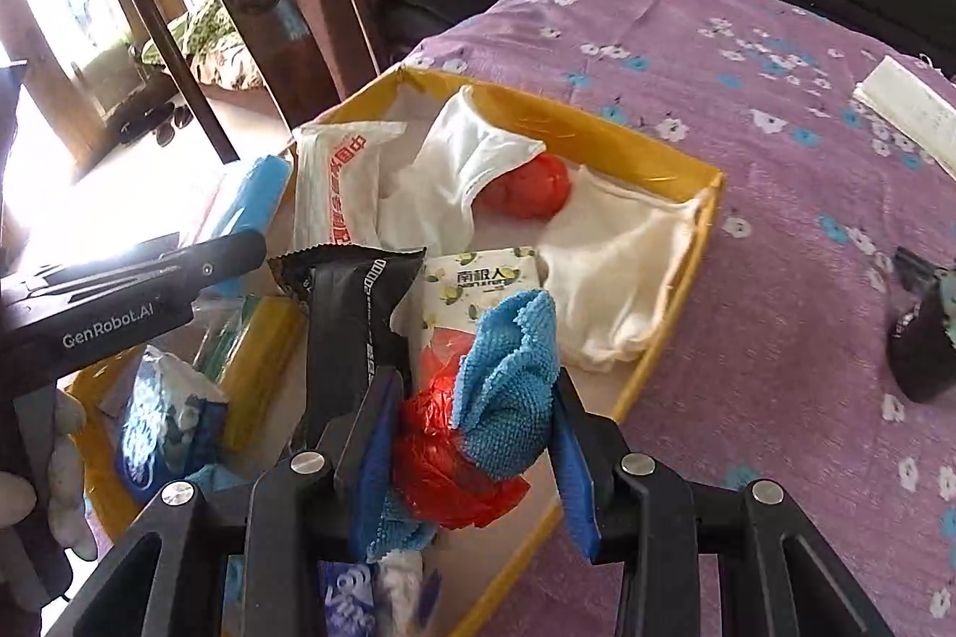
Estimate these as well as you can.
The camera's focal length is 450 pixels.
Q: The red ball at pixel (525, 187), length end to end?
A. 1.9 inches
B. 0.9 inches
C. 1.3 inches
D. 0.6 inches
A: A. 1.9 inches
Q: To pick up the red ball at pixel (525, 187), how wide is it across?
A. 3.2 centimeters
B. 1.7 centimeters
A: A. 3.2 centimeters
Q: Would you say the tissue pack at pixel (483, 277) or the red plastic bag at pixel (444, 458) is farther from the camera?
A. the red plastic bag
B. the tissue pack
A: B. the tissue pack
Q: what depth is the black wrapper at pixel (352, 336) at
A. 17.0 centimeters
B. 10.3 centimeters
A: A. 17.0 centimeters
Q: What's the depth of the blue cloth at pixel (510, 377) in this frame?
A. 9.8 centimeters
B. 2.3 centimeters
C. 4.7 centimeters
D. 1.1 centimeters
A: A. 9.8 centimeters
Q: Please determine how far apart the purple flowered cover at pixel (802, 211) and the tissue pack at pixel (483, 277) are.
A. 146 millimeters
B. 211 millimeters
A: B. 211 millimeters
